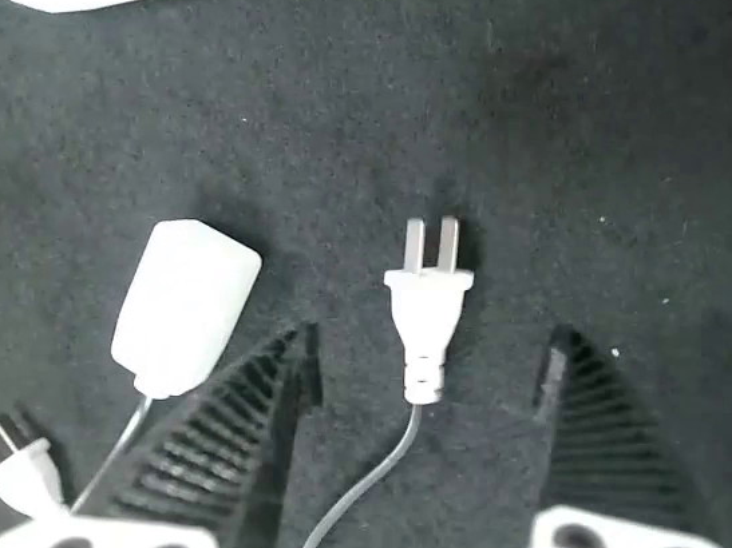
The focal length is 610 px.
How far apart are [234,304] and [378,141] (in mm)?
66

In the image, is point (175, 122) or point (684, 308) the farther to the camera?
point (175, 122)

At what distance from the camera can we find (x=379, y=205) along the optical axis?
18.1 centimetres

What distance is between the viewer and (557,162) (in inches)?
6.56

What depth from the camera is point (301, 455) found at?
7.91 inches

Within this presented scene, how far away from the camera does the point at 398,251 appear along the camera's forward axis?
0.596ft

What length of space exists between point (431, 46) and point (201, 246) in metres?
0.09

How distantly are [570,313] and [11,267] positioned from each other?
0.19 metres

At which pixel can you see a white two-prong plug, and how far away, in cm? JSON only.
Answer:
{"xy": [427, 302], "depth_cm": 16.8}

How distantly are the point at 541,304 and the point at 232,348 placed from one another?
0.325ft

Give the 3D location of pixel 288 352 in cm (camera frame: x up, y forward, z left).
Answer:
(-1.5, 11.5, 1.5)

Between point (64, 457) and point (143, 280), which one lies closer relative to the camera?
point (143, 280)

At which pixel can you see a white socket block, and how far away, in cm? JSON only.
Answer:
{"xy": [186, 302], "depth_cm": 18.0}

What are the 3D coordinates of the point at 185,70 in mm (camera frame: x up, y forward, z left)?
(63, 188, 56)

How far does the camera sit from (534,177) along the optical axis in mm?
169

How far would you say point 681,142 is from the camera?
0.16 m

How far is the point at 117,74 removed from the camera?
7.63 inches

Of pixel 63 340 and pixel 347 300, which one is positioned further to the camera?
pixel 63 340

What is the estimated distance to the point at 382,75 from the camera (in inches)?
6.85
